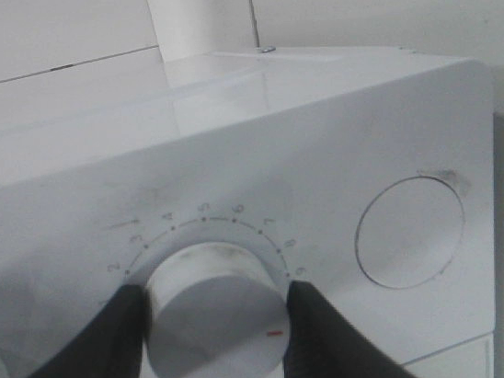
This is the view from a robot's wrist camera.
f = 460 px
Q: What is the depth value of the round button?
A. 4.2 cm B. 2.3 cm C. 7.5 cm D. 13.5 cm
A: D.
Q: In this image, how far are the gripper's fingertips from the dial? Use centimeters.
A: 1.3 cm
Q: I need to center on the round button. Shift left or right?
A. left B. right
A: B.
